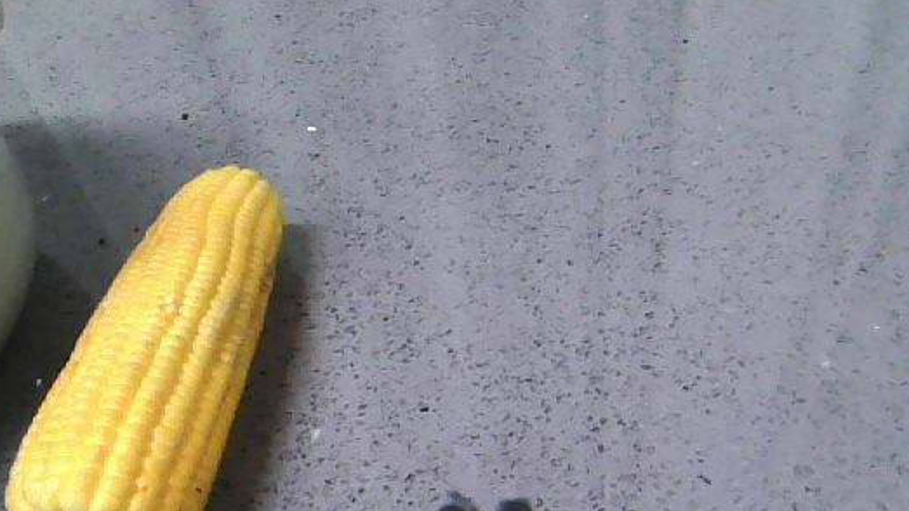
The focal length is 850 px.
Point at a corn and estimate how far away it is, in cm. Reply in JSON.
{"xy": [119, 457], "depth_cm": 21.7}
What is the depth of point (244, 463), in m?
0.267
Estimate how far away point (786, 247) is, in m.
0.322
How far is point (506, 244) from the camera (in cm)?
33.5
